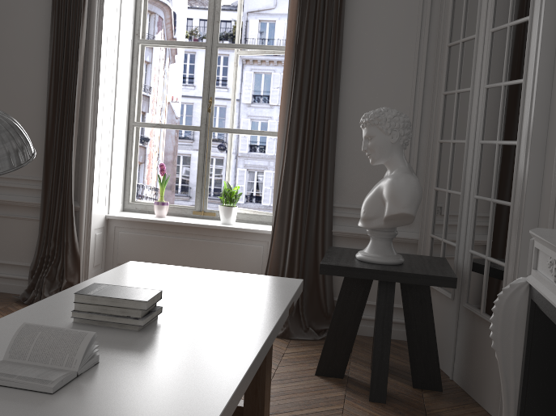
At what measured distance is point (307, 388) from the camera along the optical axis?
4.21 metres

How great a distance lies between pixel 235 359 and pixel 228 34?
7.35m

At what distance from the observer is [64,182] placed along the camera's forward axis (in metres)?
5.64

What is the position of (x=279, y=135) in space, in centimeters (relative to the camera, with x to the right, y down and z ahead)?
(1, -55, 538)

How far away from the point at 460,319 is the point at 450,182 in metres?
0.91

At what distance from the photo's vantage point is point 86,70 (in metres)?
5.65

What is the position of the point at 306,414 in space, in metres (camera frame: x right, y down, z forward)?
(0.15, 1.09, 3.80)

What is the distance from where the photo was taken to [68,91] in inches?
220

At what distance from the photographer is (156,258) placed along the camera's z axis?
19.9ft

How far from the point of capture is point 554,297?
245cm

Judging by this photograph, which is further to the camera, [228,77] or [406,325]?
[228,77]

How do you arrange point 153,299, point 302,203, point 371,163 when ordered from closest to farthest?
point 153,299
point 371,163
point 302,203

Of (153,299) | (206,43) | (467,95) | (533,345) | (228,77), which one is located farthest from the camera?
(228,77)

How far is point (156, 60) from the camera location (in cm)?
903

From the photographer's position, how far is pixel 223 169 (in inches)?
361

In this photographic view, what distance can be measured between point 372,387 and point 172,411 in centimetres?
253

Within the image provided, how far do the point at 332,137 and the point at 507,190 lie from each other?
5.44 feet

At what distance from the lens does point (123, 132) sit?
624 centimetres

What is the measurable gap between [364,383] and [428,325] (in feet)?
1.72

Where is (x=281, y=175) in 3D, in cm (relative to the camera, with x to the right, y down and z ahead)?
(2, -24, 535)

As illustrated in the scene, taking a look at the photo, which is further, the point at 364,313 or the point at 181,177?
the point at 181,177

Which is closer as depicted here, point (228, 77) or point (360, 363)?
point (360, 363)

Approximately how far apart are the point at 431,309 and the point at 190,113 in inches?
217
